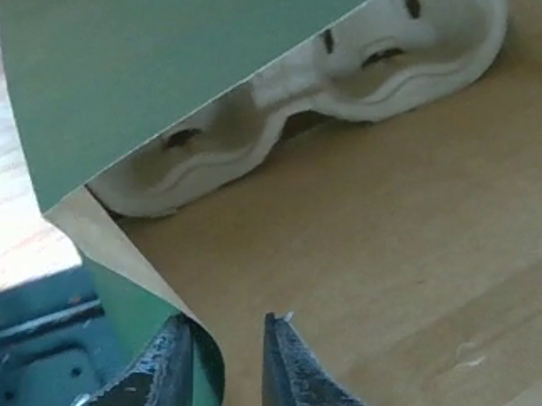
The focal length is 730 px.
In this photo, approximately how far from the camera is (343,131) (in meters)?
0.411

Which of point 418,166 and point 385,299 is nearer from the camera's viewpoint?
point 385,299

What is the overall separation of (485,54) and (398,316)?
0.207 meters

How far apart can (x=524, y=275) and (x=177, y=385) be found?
0.181 meters

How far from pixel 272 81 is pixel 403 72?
0.072 m

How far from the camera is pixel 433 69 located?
1.331 feet

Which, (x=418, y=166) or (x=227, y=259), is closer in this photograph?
(x=227, y=259)

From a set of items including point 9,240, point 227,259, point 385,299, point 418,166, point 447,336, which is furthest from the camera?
point 9,240

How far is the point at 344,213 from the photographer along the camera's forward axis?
33.0cm

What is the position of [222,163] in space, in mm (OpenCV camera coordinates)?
(-27, -21, 390)

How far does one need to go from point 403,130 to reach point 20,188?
0.204 m

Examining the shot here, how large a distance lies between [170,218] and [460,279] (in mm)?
170

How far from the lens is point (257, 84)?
39.4 centimetres

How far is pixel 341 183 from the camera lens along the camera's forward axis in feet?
1.171

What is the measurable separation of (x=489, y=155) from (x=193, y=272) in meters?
0.144

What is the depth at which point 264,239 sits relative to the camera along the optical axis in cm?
33.2

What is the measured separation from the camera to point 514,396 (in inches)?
8.34

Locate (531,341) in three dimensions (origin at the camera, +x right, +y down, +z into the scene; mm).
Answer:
(81, 44, 229)

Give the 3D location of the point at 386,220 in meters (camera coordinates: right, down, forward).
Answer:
(0.049, 0.008, 0.315)

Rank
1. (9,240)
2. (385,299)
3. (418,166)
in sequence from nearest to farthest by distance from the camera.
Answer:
(385,299) → (418,166) → (9,240)

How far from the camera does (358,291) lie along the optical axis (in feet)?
0.905

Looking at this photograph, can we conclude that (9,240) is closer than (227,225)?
No

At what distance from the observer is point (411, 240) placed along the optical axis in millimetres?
295
